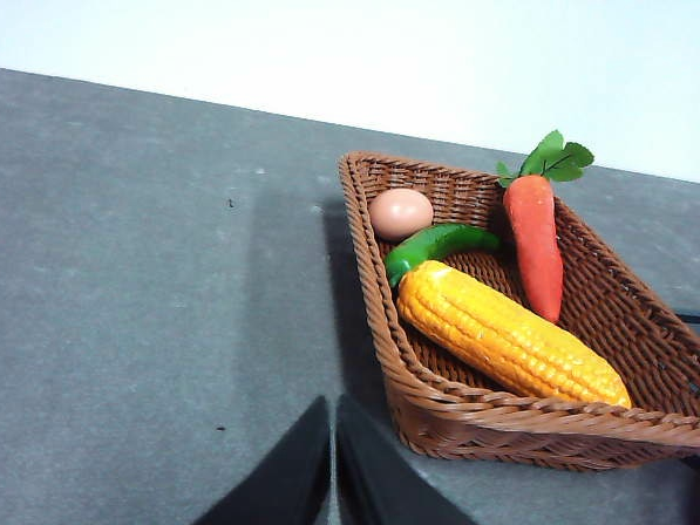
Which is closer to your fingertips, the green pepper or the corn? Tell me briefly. the corn
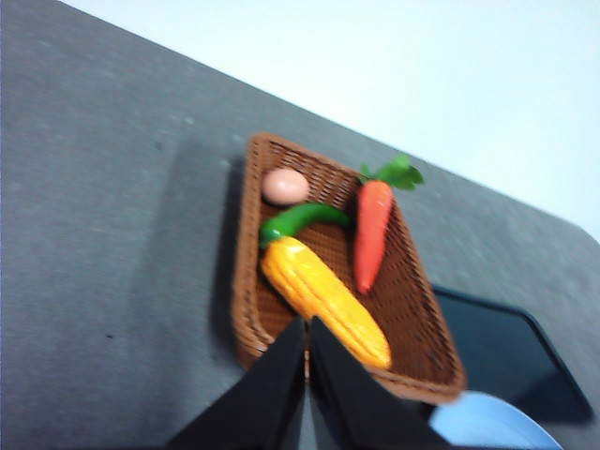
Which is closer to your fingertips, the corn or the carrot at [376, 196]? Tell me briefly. the corn
